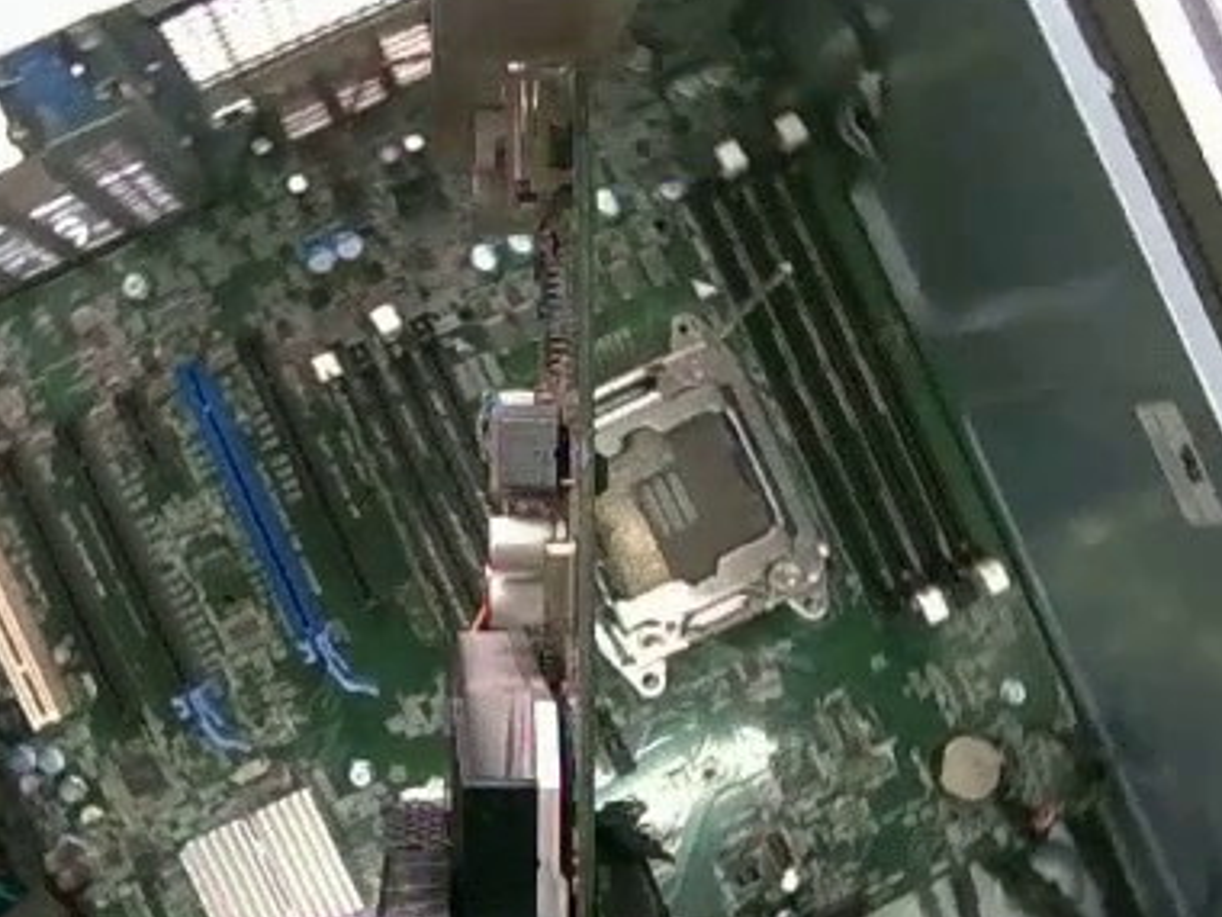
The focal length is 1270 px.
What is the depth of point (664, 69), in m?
0.392
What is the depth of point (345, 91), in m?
0.374
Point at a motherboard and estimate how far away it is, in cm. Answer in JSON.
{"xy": [175, 487], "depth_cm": 38.9}
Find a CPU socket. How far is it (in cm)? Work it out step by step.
Position in the image: (709, 538)
Opposite edges: (613, 381), (728, 626)
Apparent span = √((728 − 613)² + (626 − 381)²) = 271 px
Real span ≈ 8.3 cm
Distance from the camera = focal length × real span ÷ apparent span = 1270 × 8.3 ÷ 271 = 38.9 cm
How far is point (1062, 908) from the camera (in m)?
0.408
